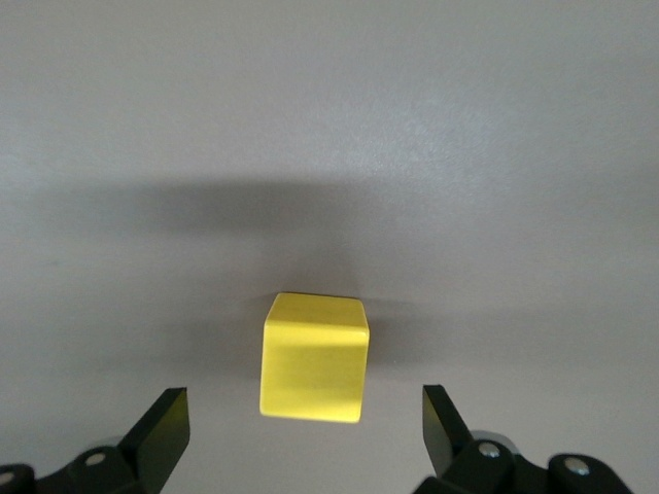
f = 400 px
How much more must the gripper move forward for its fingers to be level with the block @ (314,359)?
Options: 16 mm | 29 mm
29 mm
